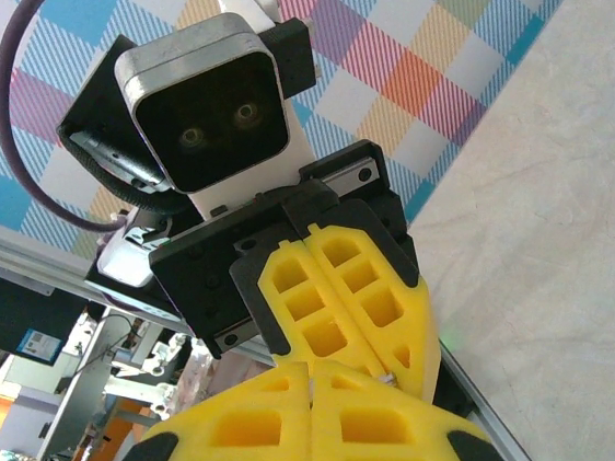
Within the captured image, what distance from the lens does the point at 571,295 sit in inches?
18.32

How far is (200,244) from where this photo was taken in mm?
154

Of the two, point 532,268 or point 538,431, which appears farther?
point 532,268

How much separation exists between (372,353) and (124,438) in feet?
11.66

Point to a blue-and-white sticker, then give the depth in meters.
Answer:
(37, 344), 0.845 meters

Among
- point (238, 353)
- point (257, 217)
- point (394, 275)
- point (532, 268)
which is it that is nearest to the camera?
point (394, 275)

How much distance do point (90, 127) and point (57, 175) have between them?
0.62m

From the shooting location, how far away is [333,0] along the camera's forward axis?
2.278 ft

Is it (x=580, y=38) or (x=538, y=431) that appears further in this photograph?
(x=580, y=38)

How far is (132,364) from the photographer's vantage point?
98.3 centimetres

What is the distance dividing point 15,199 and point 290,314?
778 millimetres

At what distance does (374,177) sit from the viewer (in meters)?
0.18

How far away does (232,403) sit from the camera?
7.3cm

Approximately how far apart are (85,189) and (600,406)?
770 mm

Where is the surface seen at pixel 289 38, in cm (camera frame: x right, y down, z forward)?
(-0.5, -5.4, 12.1)

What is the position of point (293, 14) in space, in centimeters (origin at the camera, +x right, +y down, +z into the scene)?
(-2.2, -35.1, 69.1)

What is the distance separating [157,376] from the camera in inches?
46.29

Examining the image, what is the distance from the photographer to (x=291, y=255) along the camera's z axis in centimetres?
14.1
